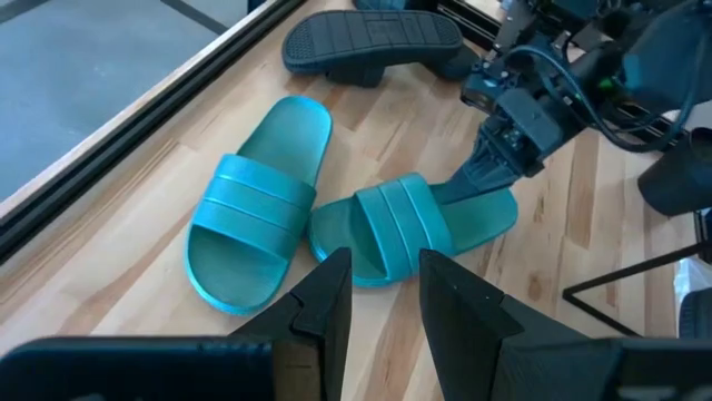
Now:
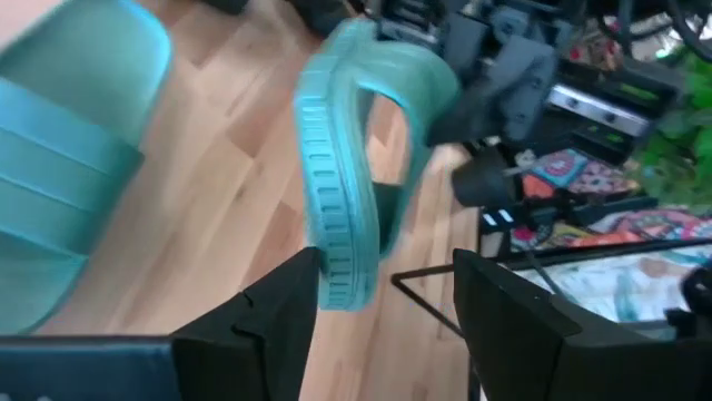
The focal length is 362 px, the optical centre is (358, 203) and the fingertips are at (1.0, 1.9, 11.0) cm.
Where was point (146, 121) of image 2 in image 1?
[318, 171]
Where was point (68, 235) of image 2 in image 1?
[277, 245]
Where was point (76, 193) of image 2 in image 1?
[279, 217]
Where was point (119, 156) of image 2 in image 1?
[301, 192]
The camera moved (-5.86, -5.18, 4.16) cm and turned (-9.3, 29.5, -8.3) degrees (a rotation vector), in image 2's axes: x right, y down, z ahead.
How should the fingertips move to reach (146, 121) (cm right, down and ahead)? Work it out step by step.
In image 1: (318, 171)
Lens distortion: small
Without the rotation = (318, 171) rotated by (9.3, -29.5, 8.3) degrees = (104, 72)
Shift in y = 72 - 121 = -49 px
Pixels from centre = 72 - 203 = -131 px
Depth = (focal length * move down - pixels from centre * move ahead) / shift = (362 * (-5.18) - (-131) * 4.16) / (-49) = (-1875.16 - (-544.96)) / (-49) = -1330.2 / (-49) = 27.1 cm
Right of the camera ~ -16.1 cm
Down from the camera ~ -6.2 cm
From the fingertips = (right, down, depth) - fingertips = (-16.1, -6.2, 27.1) - (1.0, 1.9, 11.0) = (-17.1, -8.1, 16.1) cm
Is that point where the fingertips would close? no
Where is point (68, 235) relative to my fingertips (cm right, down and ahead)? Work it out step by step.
In image 1: (277, 245)
Lens distortion: small
Without the rotation = (277, 245) rotated by (9.3, -29.5, 8.3) degrees = (29, 156)
Shift in y = 156 - 235 = -79 px
Pixels from centre = 156 - 203 = -47 px
Depth = (focal length * move down - pixels from centre * move ahead) / shift = (362 * (-5.18) - (-47) * 4.16) / (-79) = (-1875.16 - (-195.52)) / (-79) = -1679.64 / (-79) = 21.3 cm
Right of the camera ~ -17.3 cm
Down from the camera ~ 1.9 cm
From the fingertips = (right, down, depth) - fingertips = (-17.3, 1.9, 21.3) - (1.0, 1.9, 11.0) = (-18.3, 0.0, 10.3) cm
Is that point where the fingertips would close? no
